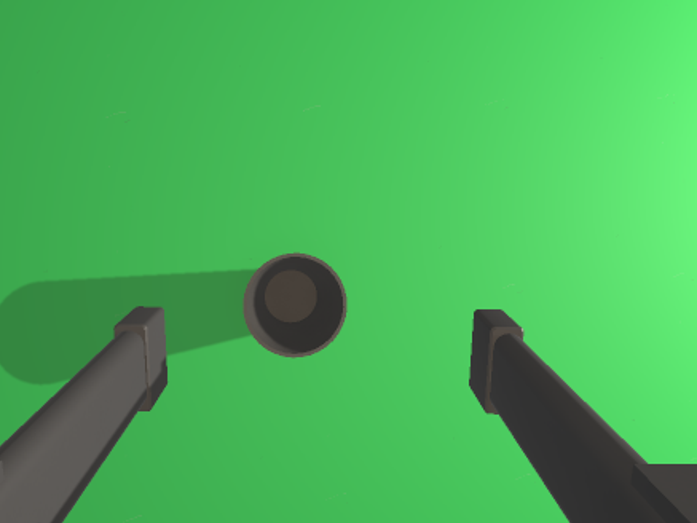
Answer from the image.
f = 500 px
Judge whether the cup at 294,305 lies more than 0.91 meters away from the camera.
no
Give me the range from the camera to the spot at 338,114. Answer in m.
0.499 meters
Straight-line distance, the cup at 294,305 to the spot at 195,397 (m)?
0.128 meters
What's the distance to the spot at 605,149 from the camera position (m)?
0.542 meters
